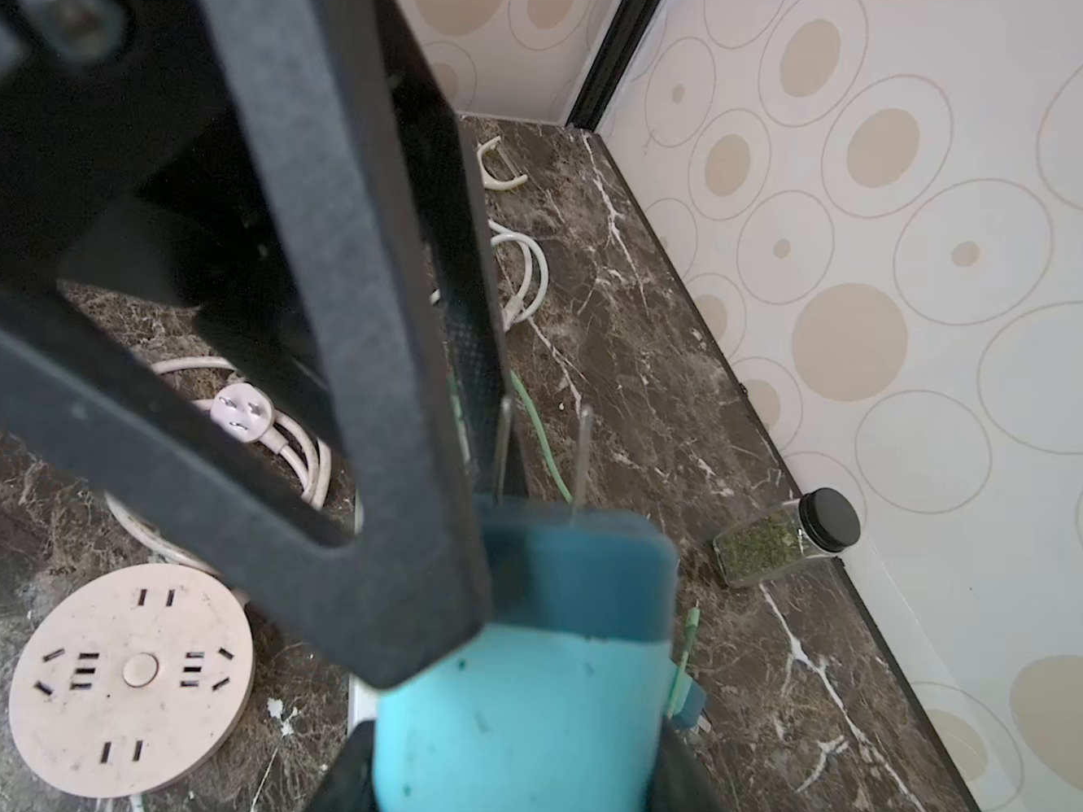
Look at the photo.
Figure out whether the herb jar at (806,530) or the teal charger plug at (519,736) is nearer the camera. the teal charger plug
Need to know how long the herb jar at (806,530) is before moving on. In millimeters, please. 111 millimeters
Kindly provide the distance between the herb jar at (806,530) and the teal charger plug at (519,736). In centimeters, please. 37.9 centimeters
